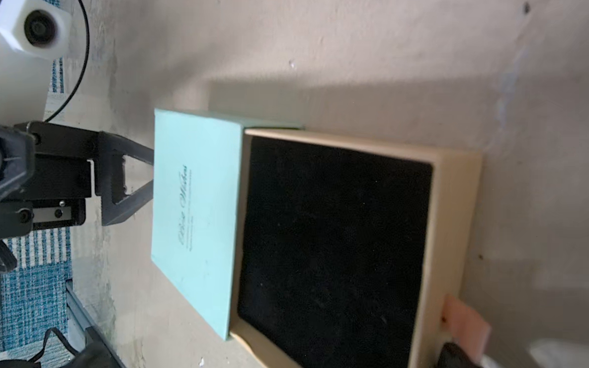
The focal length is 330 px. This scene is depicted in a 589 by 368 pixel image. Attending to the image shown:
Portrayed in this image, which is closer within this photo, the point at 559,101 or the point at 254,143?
the point at 559,101

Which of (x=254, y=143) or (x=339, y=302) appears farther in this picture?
(x=254, y=143)

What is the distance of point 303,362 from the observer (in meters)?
0.129

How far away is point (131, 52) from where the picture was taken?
1.047 ft

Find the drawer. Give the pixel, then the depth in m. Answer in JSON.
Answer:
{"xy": [450, 237], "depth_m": 0.096}

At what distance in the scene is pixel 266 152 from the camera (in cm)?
13.5

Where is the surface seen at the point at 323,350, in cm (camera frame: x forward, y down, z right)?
(12.2, 5.5, 1.0)

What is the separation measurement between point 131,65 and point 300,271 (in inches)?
11.46

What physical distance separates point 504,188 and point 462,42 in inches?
1.72

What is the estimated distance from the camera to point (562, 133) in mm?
93

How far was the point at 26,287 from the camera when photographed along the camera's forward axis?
2.076ft

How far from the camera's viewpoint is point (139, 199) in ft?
0.757

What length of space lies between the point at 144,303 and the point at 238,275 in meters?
0.232

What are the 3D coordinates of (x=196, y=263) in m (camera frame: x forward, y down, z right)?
(0.166, 0.037, -0.050)

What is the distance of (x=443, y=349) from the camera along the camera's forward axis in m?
0.096

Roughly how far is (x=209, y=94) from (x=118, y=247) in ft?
0.857

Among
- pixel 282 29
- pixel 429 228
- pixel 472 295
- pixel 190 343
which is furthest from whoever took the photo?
pixel 190 343

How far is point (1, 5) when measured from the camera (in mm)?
187
